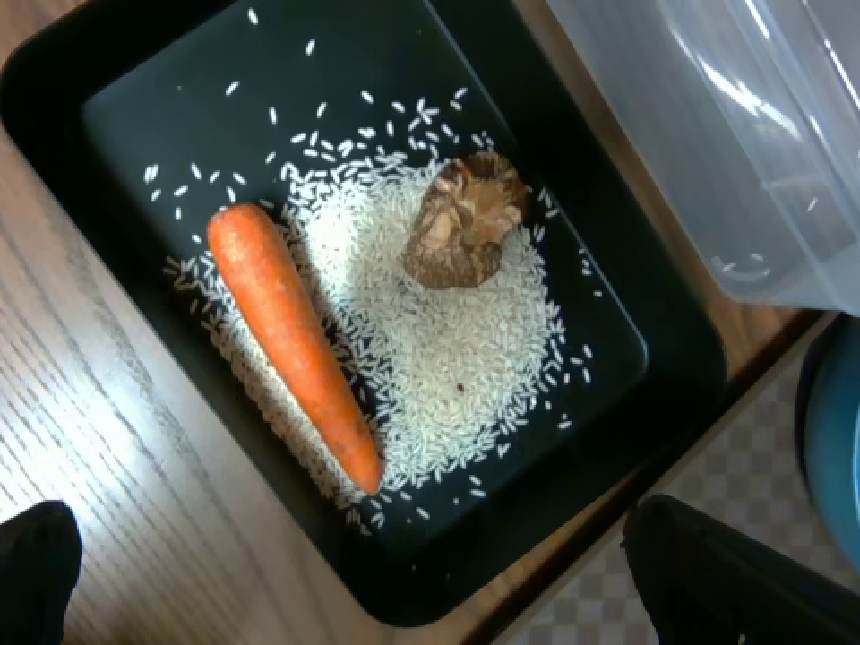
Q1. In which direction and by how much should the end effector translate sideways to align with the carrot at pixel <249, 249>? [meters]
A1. 0.040 m left.

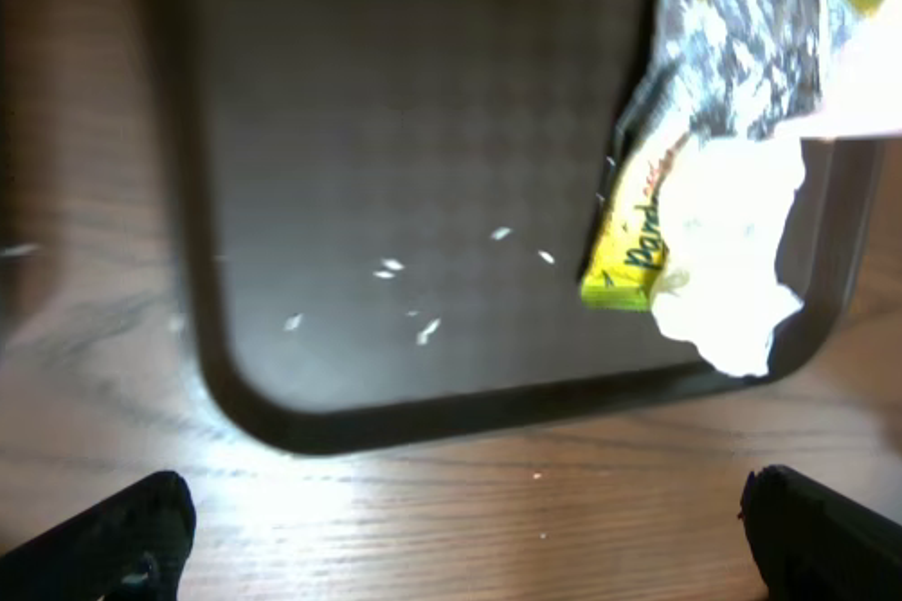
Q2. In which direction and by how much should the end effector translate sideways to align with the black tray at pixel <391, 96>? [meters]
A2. 0.027 m left.

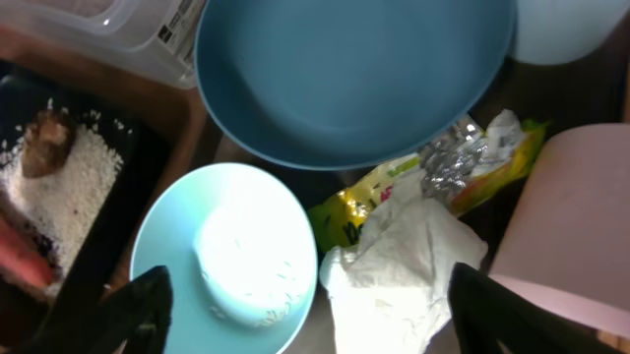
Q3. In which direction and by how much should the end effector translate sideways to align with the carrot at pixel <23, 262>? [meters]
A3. 0.234 m left.

